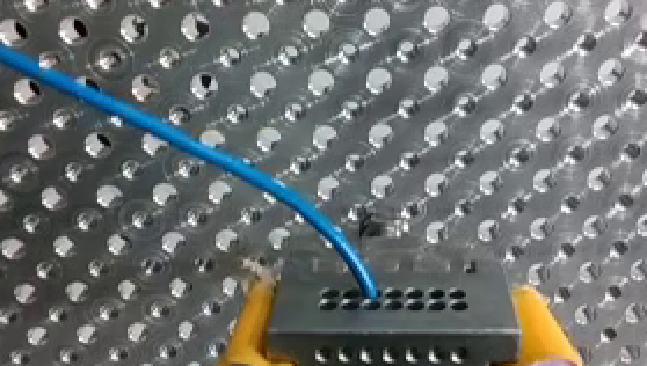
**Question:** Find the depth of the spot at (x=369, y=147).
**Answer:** 252 millimeters

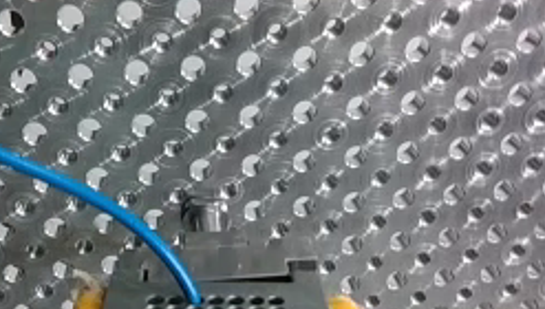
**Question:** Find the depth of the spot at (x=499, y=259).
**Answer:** 291 millimeters

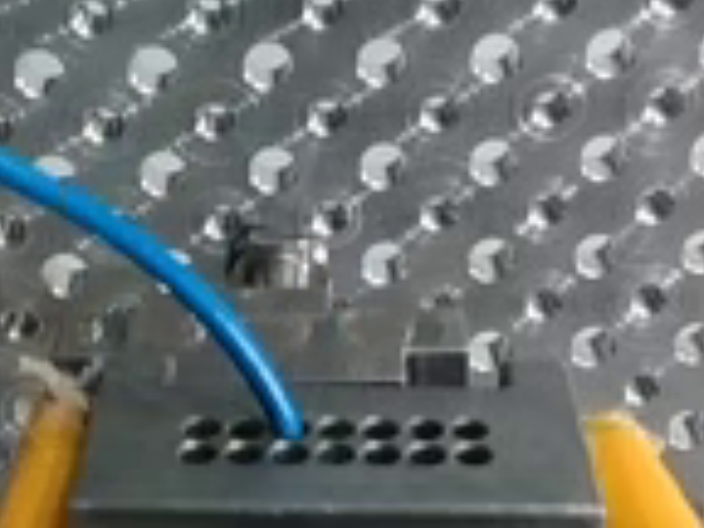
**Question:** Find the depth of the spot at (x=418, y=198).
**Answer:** 271 millimeters

